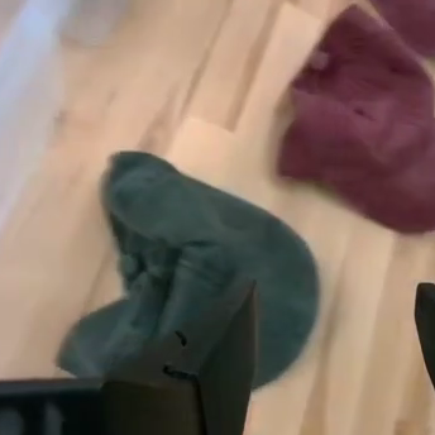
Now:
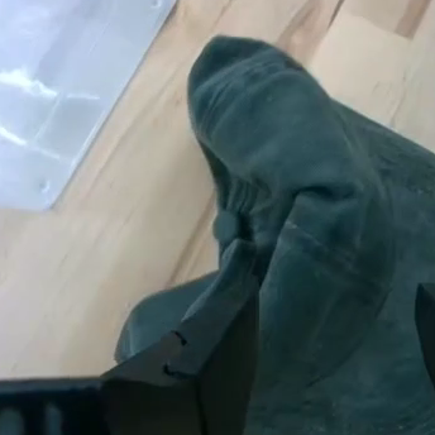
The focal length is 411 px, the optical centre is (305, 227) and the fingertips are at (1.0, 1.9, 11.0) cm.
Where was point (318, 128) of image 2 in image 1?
[193, 209]
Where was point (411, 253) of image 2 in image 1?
[245, 266]
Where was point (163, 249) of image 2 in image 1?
[78, 284]
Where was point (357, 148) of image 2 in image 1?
[213, 216]
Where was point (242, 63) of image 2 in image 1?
[140, 170]
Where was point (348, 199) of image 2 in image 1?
[213, 245]
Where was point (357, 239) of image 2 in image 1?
[221, 266]
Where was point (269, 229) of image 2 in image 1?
[161, 263]
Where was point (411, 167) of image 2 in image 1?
[240, 216]
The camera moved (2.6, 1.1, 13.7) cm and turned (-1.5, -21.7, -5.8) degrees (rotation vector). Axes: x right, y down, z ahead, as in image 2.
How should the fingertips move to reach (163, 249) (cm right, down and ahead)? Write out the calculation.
Same point in image 1: (78, 284)
Lens distortion: small
Without the rotation = (78, 284) rotated by (1.5, 21.7, 5.8) degrees = (250, 254)
Parallax in x = 250 - 163 = 87 px
Pixels from centre = 250 - 305 = -55 px
Depth = (focal length * move right - pixels from centre * move ahead) / parallax = (411 * 2.6 - (-55) * 13.7) / 87 = (1068.6 - (-753.5)) / 87 = 1822.1 / 87 = 20.9 cm
Right of the camera = (x - centre x) * depth / focal length = (163 - 305) * 20.9 / 411 = -7.2 cm
Down from the camera = (y - centre y) * depth / focal length = (249 - 227) * 20.9 / 411 = 1.1 cm
From the fingertips = (right, down, depth) - fingertips = (-7.2, 1.1, 20.9) - (1.0, 1.9, 11.0) = (-8.2, -0.8, 9.9) cm
Between the fingers? no
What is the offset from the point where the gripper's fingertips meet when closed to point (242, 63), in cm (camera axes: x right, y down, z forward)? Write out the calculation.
Same point in image 1: (140, 170)
Lens distortion: small
Without the rotation = (140, 170) rotated by (1.5, 21.7, 5.8) degrees = (310, 156)
Parallax in y = 156 - 63 = 93 px
Pixels from centre = 156 - 227 = -71 px
Depth = (focal length * move down - pixels from centre * move ahead) / parallax = (411 * 1.1 - (-71) * 13.7) / 93 = (452.1 - (-972.7)) / 93 = 1424.8 / 93 = 15.3 cm
Right of the camera = (x - centre x) * depth / focal length = (242 - 305) * 15.3 / 411 = -2.3 cm
Down from the camera = (y - centre y) * depth / focal length = (63 - 227) * 15.3 / 411 = -6.1 cm
From the fingertips = (right, down, depth) - fingertips = (-2.3, -6.1, 15.3) - (1.0, 1.9, 11.0) = (-3.3, -8.0, 4.3) cm
Between the fingers? no
